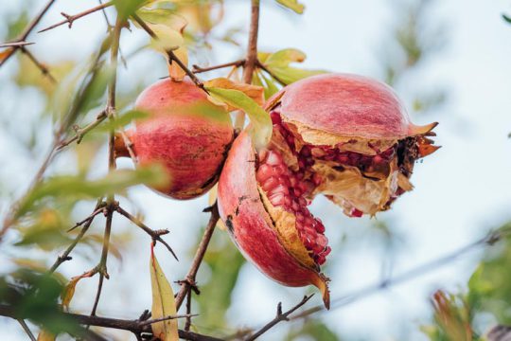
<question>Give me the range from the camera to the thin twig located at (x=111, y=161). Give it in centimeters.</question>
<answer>Approx. 66.6 centimeters</answer>
